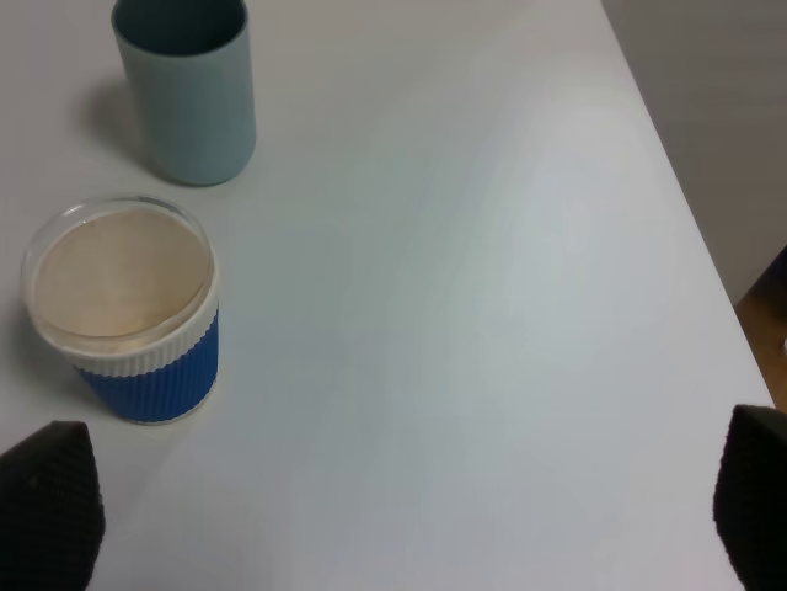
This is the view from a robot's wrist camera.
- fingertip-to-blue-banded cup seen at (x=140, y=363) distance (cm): 20.0
